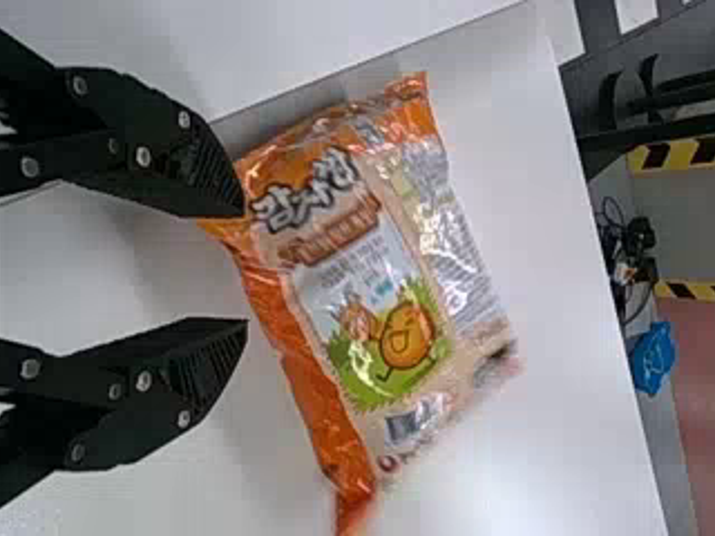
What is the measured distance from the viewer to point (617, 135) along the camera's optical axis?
49.03 inches

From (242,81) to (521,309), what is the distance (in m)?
0.309

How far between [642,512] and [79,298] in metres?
0.695

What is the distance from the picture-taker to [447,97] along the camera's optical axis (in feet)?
1.178

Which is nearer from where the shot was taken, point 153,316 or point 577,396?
point 153,316

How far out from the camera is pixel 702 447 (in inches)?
108.36

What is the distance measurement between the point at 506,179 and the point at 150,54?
292 mm

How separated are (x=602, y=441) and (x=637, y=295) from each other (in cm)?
171.0

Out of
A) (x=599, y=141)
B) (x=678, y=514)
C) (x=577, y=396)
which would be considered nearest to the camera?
(x=577, y=396)

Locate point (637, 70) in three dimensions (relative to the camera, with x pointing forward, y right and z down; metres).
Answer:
(2.034, 1.243, -0.880)

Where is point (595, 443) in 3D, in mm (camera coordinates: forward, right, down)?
(521, 267, 197)

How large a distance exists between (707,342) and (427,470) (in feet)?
10.187

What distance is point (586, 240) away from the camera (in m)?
0.489

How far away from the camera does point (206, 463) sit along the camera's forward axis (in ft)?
0.872

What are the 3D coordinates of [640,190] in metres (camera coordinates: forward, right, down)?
(2.011, 1.235, -0.338)

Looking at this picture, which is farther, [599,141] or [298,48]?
[599,141]

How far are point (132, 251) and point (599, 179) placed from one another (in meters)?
1.983

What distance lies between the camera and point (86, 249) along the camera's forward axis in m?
0.226

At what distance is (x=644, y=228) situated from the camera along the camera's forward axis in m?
1.987

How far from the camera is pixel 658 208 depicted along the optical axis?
198.8 centimetres

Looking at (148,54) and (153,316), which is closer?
(148,54)

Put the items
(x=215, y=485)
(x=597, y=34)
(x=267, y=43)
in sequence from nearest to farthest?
1. (x=267, y=43)
2. (x=215, y=485)
3. (x=597, y=34)

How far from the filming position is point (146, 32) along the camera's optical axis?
203 mm
